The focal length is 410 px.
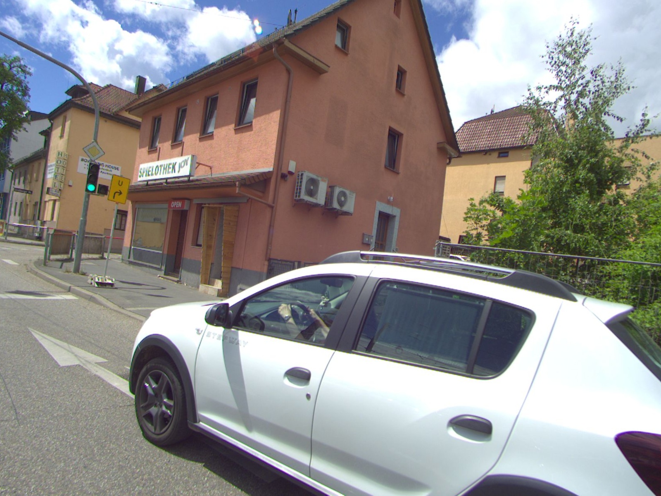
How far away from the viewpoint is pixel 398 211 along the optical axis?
1460cm

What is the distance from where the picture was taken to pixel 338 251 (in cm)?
1258

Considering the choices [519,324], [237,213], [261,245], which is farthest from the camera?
[237,213]

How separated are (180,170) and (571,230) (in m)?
10.6

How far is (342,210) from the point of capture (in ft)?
38.7

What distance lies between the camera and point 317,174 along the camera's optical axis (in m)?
11.8

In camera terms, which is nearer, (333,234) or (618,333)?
(618,333)

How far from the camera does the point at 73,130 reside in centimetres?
2570

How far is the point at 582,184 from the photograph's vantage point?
8.36 metres

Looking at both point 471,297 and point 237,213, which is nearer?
point 471,297

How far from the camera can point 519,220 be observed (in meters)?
7.12

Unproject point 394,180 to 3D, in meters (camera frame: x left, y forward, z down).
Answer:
(-2.27, 14.44, -2.28)

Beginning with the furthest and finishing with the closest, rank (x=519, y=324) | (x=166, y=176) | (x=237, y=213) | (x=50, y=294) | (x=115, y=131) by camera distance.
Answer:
(x=115, y=131), (x=166, y=176), (x=237, y=213), (x=50, y=294), (x=519, y=324)

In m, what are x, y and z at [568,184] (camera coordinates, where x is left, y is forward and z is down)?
(-4.70, 8.06, -1.22)

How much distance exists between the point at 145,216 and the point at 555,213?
14.4m

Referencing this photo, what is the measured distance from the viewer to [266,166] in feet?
35.8

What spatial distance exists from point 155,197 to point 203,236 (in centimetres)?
407

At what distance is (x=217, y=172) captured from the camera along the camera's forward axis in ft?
41.8

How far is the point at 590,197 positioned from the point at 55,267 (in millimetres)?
14653

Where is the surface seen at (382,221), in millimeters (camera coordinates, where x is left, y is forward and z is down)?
(-1838, 14534, -911)

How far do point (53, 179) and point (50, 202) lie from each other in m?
1.49

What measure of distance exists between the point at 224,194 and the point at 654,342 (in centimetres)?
1108

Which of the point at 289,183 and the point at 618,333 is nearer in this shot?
the point at 618,333
